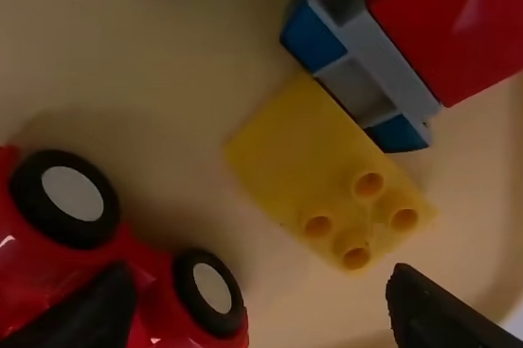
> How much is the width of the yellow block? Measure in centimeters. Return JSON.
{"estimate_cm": 3.1}
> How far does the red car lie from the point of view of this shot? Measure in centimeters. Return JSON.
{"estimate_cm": 7.6}
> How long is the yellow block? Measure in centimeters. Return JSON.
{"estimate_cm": 5.2}
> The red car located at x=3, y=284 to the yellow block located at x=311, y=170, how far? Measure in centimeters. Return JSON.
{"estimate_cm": 7.2}
